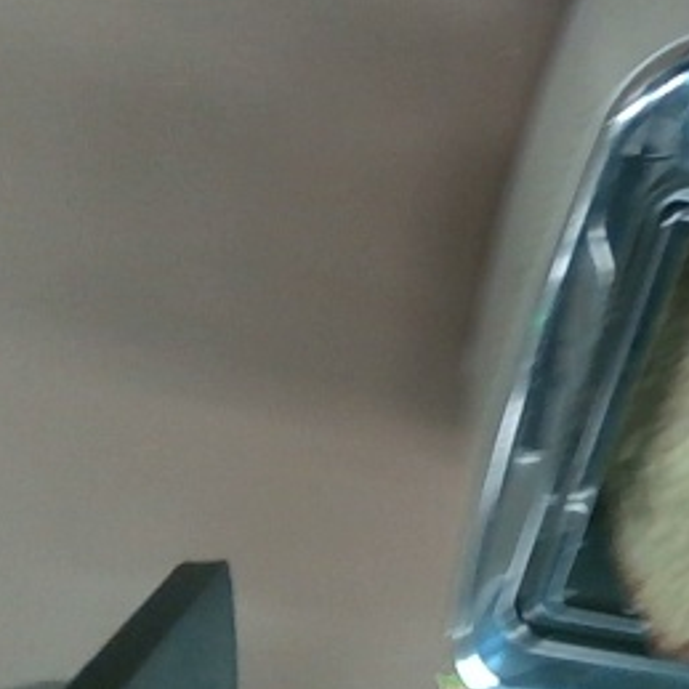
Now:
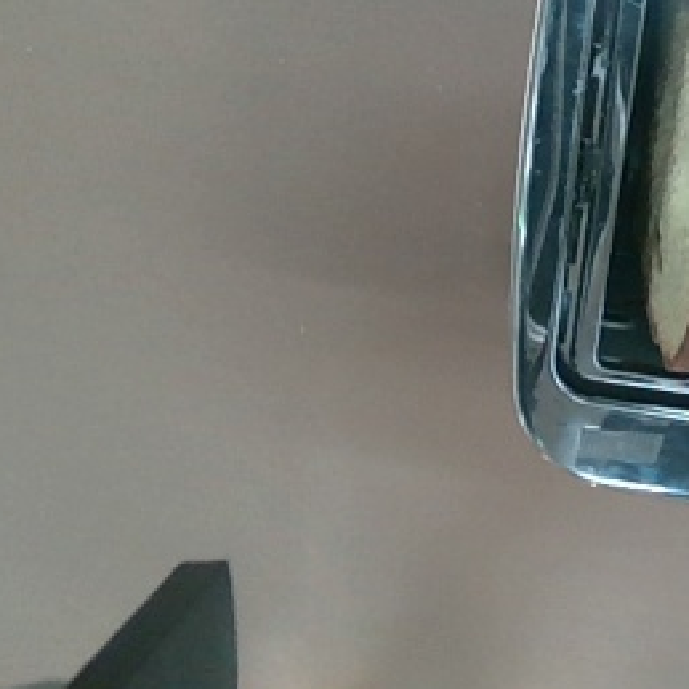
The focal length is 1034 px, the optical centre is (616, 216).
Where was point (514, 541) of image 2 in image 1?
[364, 674]
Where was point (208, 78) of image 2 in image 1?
[71, 166]
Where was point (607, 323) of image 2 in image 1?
[570, 561]
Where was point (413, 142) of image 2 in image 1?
[311, 261]
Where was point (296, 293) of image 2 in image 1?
[147, 409]
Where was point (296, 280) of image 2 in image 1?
[149, 395]
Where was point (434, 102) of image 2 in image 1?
[343, 222]
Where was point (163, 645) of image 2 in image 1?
on the gripper
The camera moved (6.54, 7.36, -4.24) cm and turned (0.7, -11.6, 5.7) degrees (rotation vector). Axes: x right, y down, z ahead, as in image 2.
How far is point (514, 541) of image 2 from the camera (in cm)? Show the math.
In image 1: (364, 674)
Lens distortion: small
Corrected for the turn = (364, 674) rotated by (-0.7, 11.6, -5.7) degrees = (623, 690)
Disparity in y = 690 - 541 = 149 px
Pixels from centre = 690 - 216 = 474 px
Depth = (focal length * move down - pixels from centre * move ahead) / disparity = (1034 * 7.36 - 474 * (-4.24)) / 149 = (7610.24 - (-2009.76)) / 149 = 9620 / 149 = 64.6 cm
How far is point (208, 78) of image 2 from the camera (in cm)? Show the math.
In image 1: (71, 166)
Lens distortion: small
Corrected for the turn = (71, 166) rotated by (-0.7, 11.6, -5.7) degrees = (314, 222)
Disparity in y = 222 - 78 = 144 px
Pixels from centre = 222 - 216 = 6 px
Depth = (focal length * move down - pixels from centre * move ahead) / disparity = (1034 * 7.36 - 6 * (-4.24)) / 144 = (7610.24 - (-25.44)) / 144 = 7635.68 / 144 = 53.0 cm
